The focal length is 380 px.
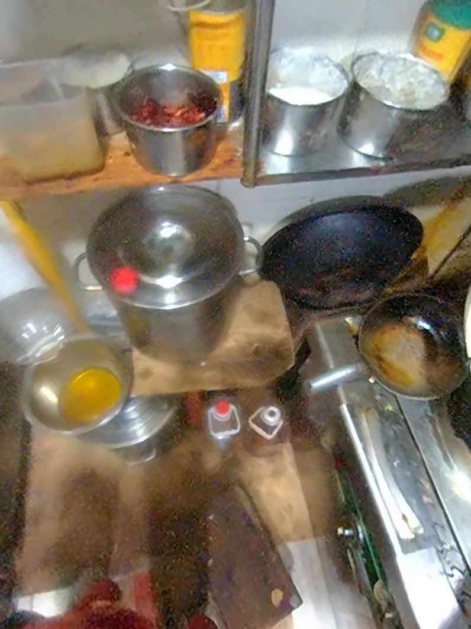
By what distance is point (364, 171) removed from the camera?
2.620 feet

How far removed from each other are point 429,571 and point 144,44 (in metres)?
1.023

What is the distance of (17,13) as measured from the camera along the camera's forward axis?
66.2cm

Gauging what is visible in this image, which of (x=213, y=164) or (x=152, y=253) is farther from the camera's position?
(x=152, y=253)

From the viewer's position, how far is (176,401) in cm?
111.4

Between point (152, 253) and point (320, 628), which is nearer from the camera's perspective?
point (152, 253)

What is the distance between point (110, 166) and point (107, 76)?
8.06 inches

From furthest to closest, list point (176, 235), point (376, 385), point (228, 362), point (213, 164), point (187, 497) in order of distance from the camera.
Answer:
point (187, 497) → point (228, 362) → point (176, 235) → point (376, 385) → point (213, 164)

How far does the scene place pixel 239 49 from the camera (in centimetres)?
65.4

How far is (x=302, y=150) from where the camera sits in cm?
75.3

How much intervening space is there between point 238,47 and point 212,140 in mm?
159

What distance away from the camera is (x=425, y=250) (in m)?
1.315

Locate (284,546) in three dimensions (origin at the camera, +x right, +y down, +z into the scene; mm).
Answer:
(168, 787, 1303)

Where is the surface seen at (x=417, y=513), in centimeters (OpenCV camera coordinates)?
(29.3, 32.0, 61.8)

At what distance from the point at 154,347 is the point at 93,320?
0.256m

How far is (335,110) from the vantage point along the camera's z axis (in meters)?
0.698

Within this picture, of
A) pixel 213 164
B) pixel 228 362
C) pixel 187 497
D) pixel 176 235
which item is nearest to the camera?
pixel 213 164

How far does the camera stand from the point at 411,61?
0.751 metres

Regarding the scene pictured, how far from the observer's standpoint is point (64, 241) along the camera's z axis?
1061 mm

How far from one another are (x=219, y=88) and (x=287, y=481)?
4.122 ft

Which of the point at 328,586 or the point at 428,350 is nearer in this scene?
the point at 428,350

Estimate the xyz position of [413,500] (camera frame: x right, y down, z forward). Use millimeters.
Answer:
(295, 306, 633)

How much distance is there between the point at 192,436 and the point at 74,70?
1107mm
